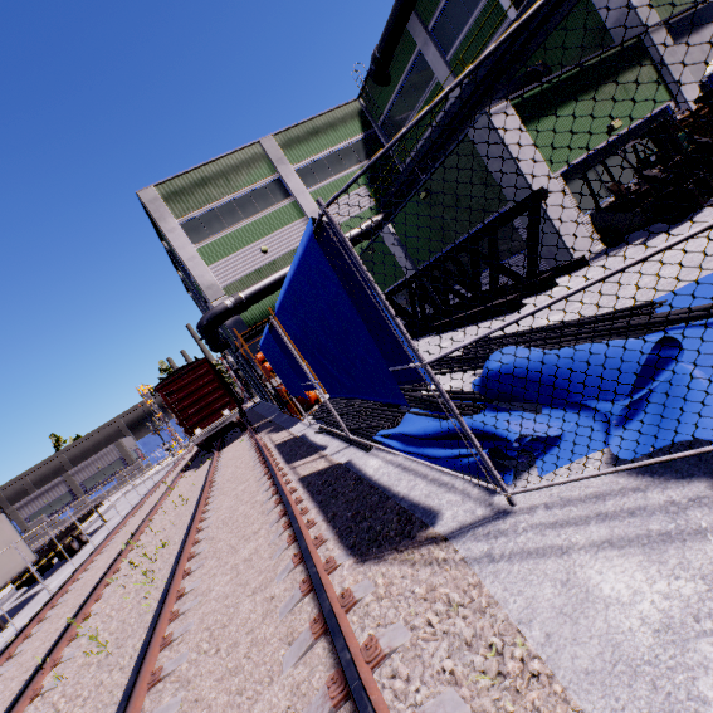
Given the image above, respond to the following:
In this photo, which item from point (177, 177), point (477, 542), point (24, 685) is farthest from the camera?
point (177, 177)

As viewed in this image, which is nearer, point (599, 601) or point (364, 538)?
point (599, 601)

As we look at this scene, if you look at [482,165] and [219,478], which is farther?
[219,478]

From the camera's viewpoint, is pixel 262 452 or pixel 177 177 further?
pixel 177 177

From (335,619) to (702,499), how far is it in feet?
9.00

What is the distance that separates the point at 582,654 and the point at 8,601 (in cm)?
3025

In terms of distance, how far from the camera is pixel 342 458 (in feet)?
27.1

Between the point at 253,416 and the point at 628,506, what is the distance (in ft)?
103

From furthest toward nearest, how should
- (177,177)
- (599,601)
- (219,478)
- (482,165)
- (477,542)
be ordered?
(177,177)
(219,478)
(482,165)
(477,542)
(599,601)

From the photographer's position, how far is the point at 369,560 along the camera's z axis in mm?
4136

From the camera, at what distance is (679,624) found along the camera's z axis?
208cm

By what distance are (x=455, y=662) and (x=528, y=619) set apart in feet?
1.76

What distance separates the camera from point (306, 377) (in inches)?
397

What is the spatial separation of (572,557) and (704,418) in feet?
4.48

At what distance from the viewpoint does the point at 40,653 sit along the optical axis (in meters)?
8.13

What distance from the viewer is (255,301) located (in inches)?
924

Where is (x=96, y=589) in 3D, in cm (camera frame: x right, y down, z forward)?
(-579, 516, 944)

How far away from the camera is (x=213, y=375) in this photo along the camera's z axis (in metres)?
23.6

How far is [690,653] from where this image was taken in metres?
1.95

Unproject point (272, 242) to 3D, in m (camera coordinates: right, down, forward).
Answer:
(-5.27, -7.25, 25.19)

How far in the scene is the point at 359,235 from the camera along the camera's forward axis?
25.3 meters

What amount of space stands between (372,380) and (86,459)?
8467cm

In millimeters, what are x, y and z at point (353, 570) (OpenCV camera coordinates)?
(-19, 2106, 4090)
